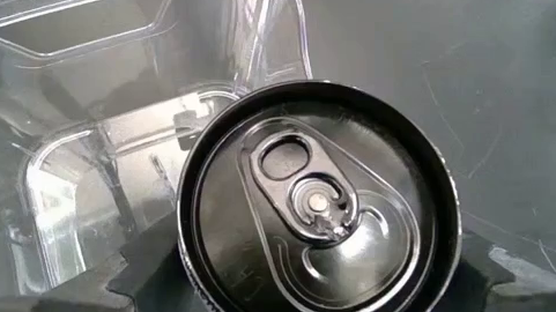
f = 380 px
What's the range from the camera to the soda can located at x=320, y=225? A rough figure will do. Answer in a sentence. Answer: Seen from the camera, the soda can located at x=320, y=225 lies at a depth of 75 millimeters.
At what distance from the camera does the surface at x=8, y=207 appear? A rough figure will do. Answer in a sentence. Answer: The distance between the lens and the surface at x=8, y=207 is 207 millimeters.
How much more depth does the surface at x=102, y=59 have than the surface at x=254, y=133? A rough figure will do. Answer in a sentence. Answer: Measured from the camera, the surface at x=102, y=59 sits behind the surface at x=254, y=133 by 106 millimeters.
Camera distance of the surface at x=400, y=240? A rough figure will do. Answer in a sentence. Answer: The z-distance from the camera to the surface at x=400, y=240 is 77 millimeters.
